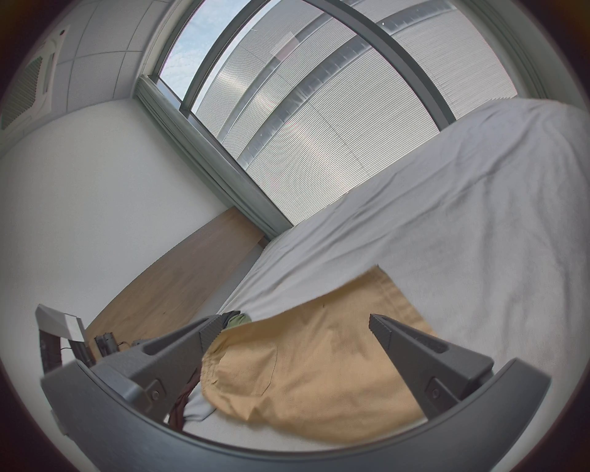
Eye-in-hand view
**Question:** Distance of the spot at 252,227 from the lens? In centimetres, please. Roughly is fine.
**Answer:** ~139 cm.

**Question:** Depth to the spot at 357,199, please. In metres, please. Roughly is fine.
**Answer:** ~0.71 m.

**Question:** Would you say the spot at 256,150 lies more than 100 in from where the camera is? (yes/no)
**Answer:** No.

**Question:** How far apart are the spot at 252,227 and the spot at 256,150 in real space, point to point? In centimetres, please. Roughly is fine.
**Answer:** ~65 cm.

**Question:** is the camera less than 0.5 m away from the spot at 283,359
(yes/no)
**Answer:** Yes.

